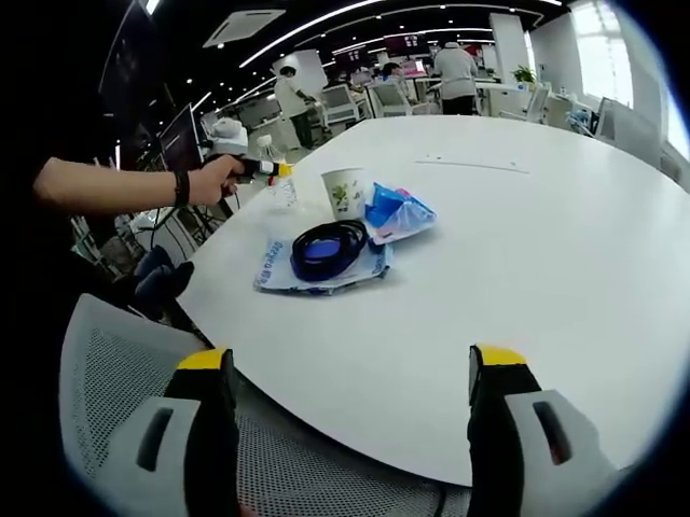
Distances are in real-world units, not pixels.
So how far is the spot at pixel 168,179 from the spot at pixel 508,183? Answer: 59.7 cm.
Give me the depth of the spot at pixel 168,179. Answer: 24.6 cm.
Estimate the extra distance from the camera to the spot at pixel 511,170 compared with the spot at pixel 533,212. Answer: 10.6 cm.
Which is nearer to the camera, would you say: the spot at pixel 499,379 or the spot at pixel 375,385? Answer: The spot at pixel 499,379.
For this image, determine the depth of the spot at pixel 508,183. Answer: 36.1 cm.
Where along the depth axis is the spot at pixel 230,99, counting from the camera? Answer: 419.7 cm.
